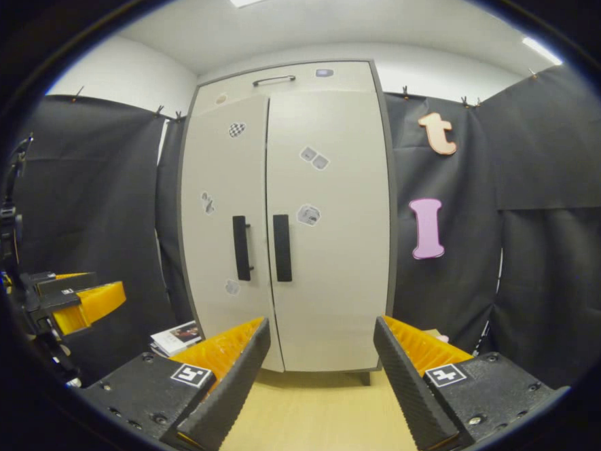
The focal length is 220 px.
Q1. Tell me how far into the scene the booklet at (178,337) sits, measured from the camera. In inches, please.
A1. about 25.1 in

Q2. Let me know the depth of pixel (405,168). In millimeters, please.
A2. about 903 mm

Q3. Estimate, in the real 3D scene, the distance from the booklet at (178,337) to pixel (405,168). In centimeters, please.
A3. about 128.3 cm

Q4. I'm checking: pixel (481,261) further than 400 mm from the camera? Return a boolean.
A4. true

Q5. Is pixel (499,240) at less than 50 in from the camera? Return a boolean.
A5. true

